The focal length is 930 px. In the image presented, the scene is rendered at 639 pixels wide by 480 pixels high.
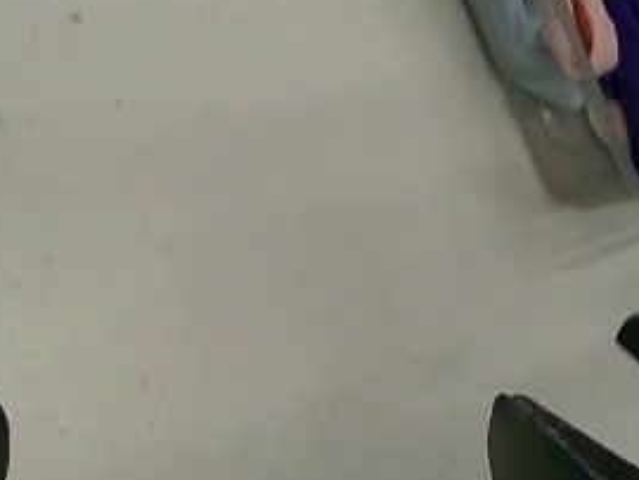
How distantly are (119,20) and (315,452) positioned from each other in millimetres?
236

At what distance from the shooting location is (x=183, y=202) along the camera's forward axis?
1.481 ft

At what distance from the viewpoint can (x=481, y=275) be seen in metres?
0.546

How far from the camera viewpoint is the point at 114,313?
417mm

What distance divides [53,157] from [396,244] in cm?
19.5

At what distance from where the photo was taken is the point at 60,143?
16.72 inches

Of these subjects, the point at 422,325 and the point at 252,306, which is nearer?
the point at 252,306

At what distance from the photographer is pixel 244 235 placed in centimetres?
46.5

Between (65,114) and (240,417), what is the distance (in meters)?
0.165

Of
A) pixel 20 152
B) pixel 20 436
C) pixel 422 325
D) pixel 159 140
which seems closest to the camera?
pixel 20 436

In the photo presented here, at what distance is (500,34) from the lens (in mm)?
579

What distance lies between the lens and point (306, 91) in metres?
0.511

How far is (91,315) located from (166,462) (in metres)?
0.074

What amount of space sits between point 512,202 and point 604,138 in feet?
0.230

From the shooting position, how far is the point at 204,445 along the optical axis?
0.424 metres

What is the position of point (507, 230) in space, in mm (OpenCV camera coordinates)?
(115, -6, 567)

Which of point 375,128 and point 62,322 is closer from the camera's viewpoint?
point 62,322

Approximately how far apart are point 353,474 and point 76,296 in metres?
0.165

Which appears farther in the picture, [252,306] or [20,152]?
[252,306]

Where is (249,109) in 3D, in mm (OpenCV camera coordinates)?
(-37, -68, 487)

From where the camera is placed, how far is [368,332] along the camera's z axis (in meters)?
0.491

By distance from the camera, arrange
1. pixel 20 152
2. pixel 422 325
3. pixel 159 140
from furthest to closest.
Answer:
pixel 422 325 → pixel 159 140 → pixel 20 152

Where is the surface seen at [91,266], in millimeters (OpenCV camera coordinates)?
(-104, 12, 417)
